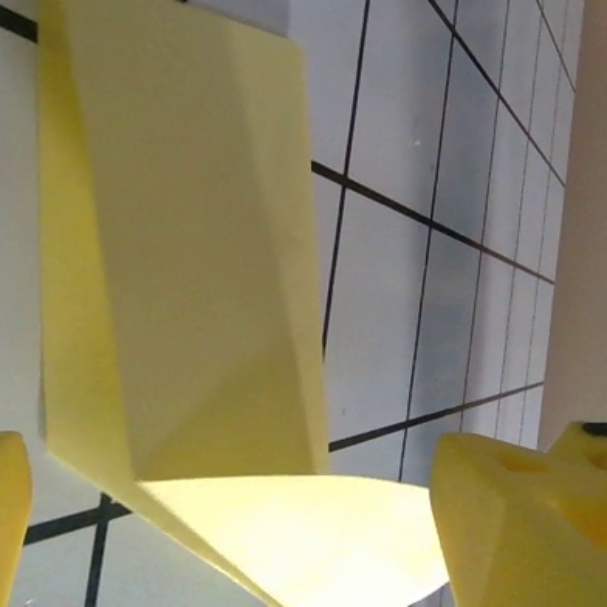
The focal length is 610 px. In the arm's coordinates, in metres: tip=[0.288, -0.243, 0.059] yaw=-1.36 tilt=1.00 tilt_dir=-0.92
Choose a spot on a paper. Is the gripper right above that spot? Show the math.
Paper: at (154, 231)
Spot straight below the gripper: (25, 395)
Gap right in the picture: about 0.031 m
Gap up in the picture: about 0.031 m
Picture right, in the arm's axes = (cos(yaw), sin(yaw)) = (cos(-1.36), sin(-1.36)) = (0.209, -0.978)
Picture up, in the arm's axes = (-sin(yaw), cos(yaw)) = (0.978, 0.209)
Move = gap right * picture right + gap up * picture up = 0.031 * (0.209, -0.978) + 0.031 * (0.978, 0.209) = (0.037, -0.024) m
New position = tip + move = (0.288, -0.243) + (0.037, -0.024) = (0.325, -0.267) m
Length of the move = sqrt(0.037^2 + (-0.024)^2) = 0.044 m
Lined up (within 0.02 m)? 0.044 >= 0.02, so no
